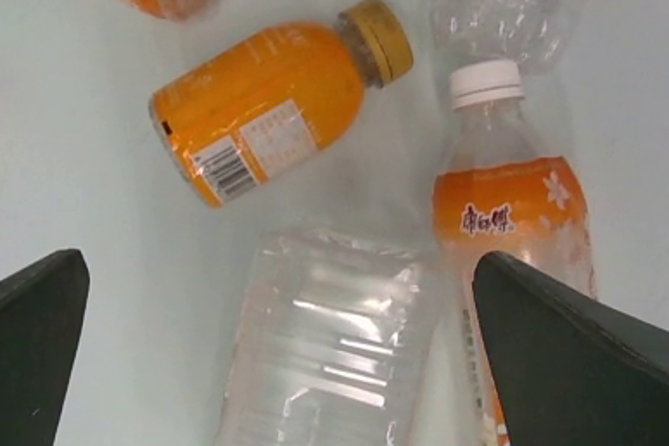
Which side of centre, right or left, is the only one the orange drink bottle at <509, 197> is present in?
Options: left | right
right
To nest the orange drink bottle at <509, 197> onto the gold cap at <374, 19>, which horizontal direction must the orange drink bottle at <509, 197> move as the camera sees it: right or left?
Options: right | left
left
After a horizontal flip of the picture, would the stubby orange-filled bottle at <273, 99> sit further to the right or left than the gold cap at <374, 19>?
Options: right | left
right
